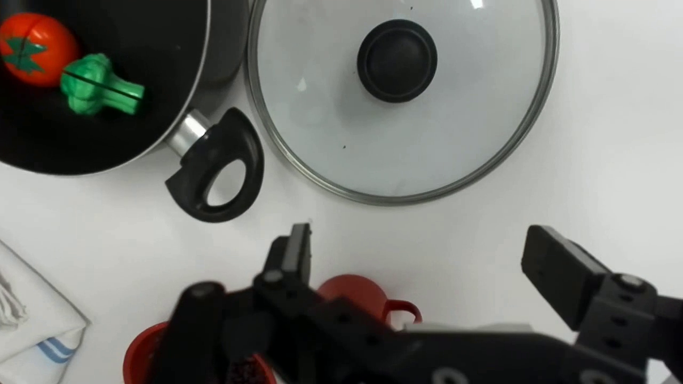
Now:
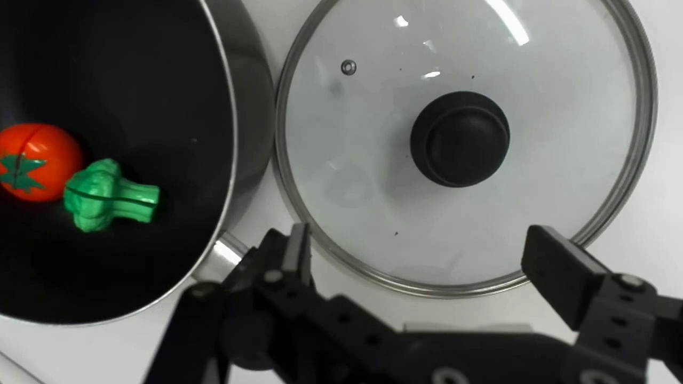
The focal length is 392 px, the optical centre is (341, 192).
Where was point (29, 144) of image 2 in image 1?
[33, 30]
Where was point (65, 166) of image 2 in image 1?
[63, 54]
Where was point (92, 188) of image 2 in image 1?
[86, 72]
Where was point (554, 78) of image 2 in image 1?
[484, 20]
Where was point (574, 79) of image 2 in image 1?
[499, 23]
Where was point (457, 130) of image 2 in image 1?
[392, 47]
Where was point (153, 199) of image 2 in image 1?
[139, 94]
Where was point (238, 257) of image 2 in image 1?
[203, 129]
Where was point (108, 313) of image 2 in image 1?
[93, 168]
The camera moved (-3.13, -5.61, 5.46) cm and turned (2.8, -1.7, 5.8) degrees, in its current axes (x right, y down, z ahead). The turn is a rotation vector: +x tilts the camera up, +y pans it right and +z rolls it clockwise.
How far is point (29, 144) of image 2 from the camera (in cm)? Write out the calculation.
Match in image 1: (33, 30)
Lens distortion: small
Without the rotation = (33, 30) rotated by (-2.8, 1.7, -5.8) degrees = (43, 85)
Parallax in y = 85 - 144 = -59 px
Pixels from centre = 85 - 192 = -107 px
Depth = (focal length * move down - pixels from centre * move ahead) / parallax = (392 * (-5.61) - (-107) * 5.46) / (-59) = (-2199.12 - (-584.22)) / (-59) = -1614.9 / (-59) = 27.4 cm
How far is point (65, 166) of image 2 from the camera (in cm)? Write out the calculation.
Match in image 1: (63, 54)
Lens distortion: small
Without the rotation = (63, 54) rotated by (-2.8, 1.7, -5.8) degrees = (73, 105)
Parallax in y = 105 - 166 = -61 px
Pixels from centre = 105 - 192 = -87 px
Depth = (focal length * move down - pixels from centre * move ahead) / parallax = (392 * (-5.61) - (-87) * 5.46) / (-61) = (-2199.12 - (-475.02)) / (-61) = -1724.1 / (-61) = 28.3 cm
